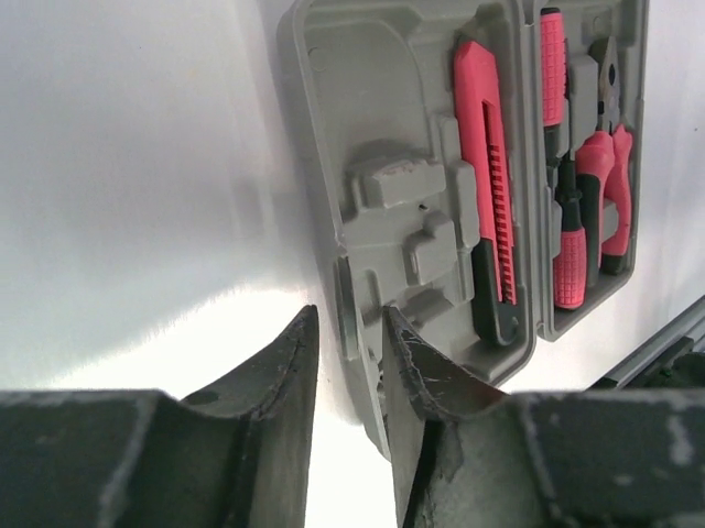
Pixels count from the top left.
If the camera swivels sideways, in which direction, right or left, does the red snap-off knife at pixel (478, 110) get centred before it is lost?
Right
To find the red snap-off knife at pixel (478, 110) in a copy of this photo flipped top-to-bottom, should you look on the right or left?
Right
